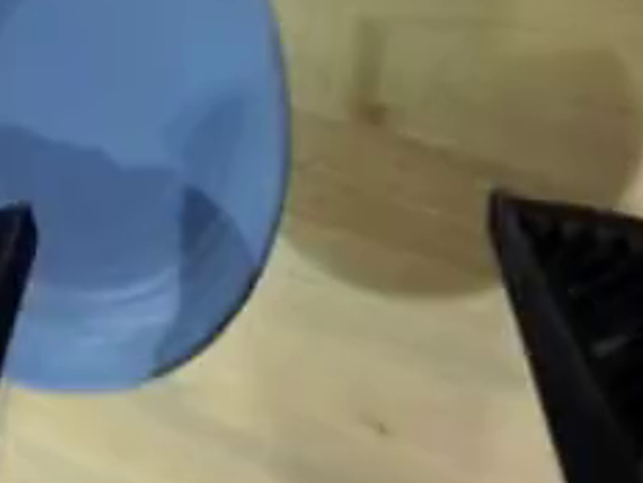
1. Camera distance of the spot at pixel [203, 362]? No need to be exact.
48 centimetres
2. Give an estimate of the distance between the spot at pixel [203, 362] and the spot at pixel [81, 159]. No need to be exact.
25 centimetres
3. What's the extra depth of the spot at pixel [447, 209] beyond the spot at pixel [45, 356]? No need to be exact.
19 centimetres
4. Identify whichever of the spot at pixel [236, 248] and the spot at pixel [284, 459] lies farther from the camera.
The spot at pixel [284, 459]
